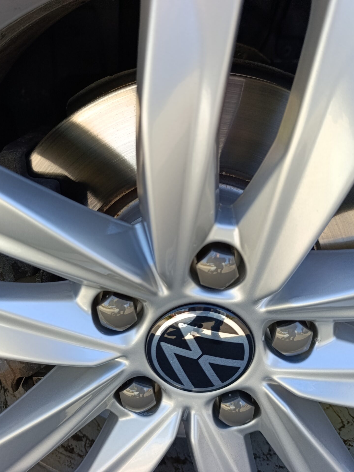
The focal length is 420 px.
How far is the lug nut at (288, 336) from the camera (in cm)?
25.6
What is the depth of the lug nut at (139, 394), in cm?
28.0
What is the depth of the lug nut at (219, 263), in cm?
24.0
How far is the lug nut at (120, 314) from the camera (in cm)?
25.5
